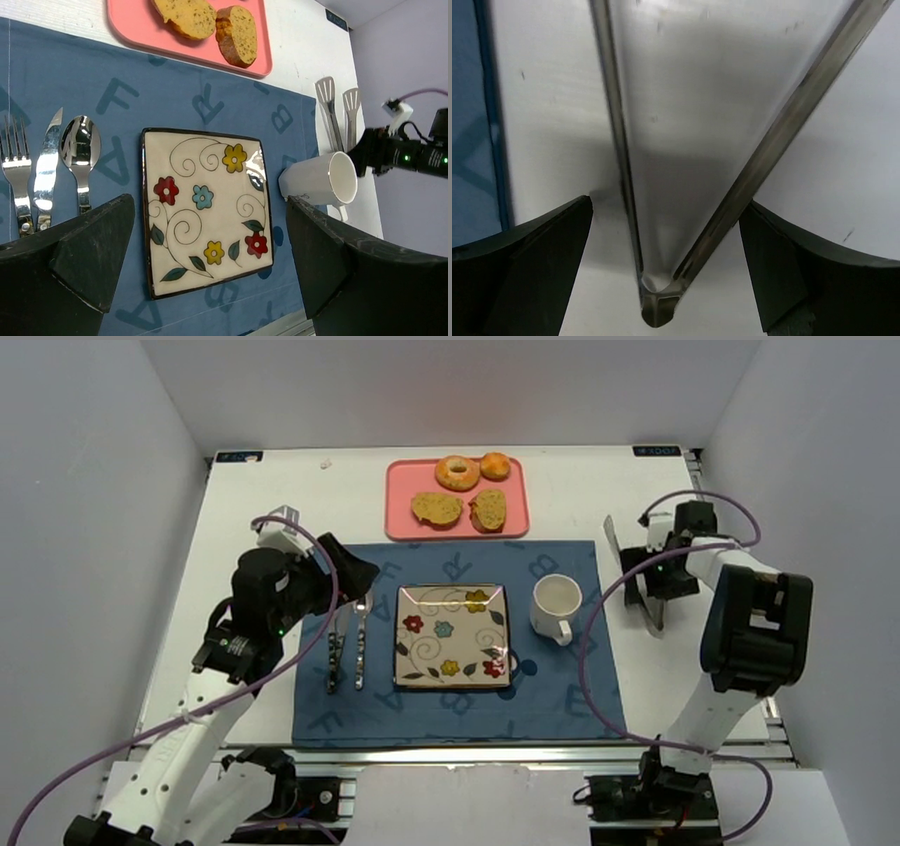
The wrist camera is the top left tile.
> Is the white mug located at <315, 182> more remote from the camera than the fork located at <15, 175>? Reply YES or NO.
YES
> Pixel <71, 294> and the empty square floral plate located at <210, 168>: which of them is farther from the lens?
The empty square floral plate located at <210, 168> is the more distant one.
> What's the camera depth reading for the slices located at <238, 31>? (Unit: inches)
Approximately 18.4 inches.
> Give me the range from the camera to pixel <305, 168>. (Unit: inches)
About 17.8 inches from the camera.
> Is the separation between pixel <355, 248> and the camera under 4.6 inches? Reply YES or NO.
YES
